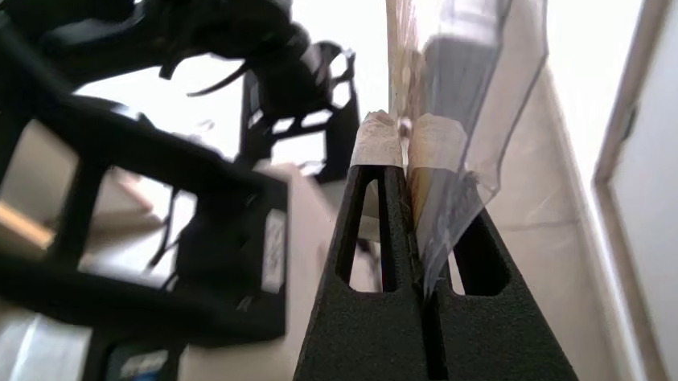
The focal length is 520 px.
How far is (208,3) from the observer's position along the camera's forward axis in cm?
45.1

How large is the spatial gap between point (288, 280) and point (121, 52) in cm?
33.4

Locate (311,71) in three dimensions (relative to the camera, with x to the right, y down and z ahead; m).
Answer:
(-0.028, -0.126, 0.551)

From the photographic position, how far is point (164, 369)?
0.45 m

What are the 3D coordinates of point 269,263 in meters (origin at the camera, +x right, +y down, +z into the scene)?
(-0.032, 0.034, 0.251)

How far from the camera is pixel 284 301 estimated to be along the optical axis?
0.821 ft

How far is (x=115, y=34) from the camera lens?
0.47 meters

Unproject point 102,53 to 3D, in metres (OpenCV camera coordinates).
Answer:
(-0.219, -0.128, 0.485)

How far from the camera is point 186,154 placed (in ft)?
0.81

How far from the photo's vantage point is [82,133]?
0.732ft

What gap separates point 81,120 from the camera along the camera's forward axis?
0.22m

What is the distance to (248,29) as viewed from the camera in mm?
478

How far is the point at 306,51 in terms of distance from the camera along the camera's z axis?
1.763 feet
